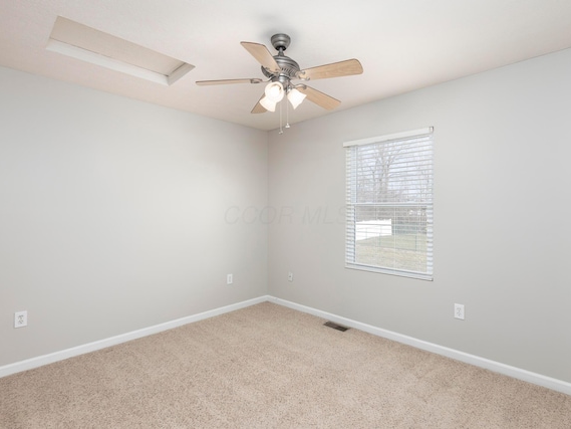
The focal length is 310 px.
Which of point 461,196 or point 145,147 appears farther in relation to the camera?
point 145,147

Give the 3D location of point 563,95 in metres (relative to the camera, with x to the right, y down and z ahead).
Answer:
(1.99, -0.85, 2.22)

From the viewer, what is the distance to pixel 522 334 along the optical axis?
2388 millimetres

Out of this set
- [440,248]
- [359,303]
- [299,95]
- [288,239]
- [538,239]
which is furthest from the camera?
[288,239]

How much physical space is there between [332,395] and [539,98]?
8.68 feet

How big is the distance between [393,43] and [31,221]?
314 cm

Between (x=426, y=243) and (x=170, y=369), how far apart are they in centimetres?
252

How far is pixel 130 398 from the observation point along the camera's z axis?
2180mm

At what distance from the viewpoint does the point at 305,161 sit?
13.0 ft

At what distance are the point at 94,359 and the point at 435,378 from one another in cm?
285

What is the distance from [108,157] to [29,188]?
0.68 meters

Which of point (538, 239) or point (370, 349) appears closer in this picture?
point (538, 239)

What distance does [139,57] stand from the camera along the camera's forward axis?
2.52 m

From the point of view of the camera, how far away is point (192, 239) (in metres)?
3.68

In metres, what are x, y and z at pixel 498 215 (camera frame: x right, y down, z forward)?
(1.71, 0.01, 2.50)

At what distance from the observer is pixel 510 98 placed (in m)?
2.44

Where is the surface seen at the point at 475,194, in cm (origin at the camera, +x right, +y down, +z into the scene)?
(160, -17, 262)

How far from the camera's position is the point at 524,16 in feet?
5.99

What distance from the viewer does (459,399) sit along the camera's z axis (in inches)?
84.6

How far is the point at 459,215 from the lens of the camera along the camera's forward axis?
8.88 ft

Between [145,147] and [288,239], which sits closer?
[145,147]

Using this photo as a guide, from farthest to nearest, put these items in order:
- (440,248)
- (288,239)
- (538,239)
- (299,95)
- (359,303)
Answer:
(288,239) > (359,303) > (440,248) > (538,239) > (299,95)

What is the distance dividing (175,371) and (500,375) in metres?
2.59
